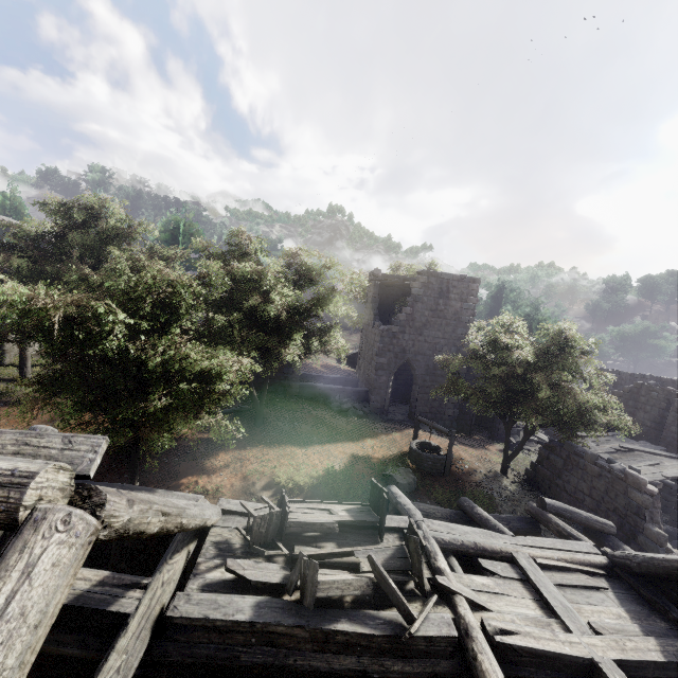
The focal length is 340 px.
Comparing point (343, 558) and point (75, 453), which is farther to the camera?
point (343, 558)

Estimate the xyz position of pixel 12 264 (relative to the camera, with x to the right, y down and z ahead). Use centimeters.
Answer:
(-1260, -288, 1307)

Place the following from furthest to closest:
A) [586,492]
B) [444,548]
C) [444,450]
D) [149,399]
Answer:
[444,450]
[586,492]
[149,399]
[444,548]

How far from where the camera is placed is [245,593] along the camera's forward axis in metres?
5.39

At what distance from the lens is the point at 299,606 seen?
17.0 feet

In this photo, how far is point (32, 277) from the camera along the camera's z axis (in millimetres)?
14172

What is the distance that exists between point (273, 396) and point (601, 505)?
51.5ft

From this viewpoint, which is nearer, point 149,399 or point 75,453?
point 75,453

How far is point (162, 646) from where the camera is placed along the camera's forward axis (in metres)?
4.75

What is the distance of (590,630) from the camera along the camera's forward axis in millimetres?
5852

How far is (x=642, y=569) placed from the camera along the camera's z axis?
7023mm

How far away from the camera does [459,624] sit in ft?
17.9

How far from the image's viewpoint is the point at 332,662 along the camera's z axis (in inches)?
195

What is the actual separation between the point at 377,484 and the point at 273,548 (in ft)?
8.45

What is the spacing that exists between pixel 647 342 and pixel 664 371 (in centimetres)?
1196

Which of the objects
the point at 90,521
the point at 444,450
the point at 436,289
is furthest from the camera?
the point at 436,289

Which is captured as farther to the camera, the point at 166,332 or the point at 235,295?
the point at 235,295

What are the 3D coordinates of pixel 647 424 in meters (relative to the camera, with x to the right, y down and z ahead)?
(18.60, 5.14, 20.42)

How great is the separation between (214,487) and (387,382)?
12741mm

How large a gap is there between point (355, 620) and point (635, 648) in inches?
184

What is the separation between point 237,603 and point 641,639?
22.1ft

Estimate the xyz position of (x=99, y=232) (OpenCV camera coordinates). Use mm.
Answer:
(-10368, -4601, 14648)

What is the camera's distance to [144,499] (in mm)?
3344
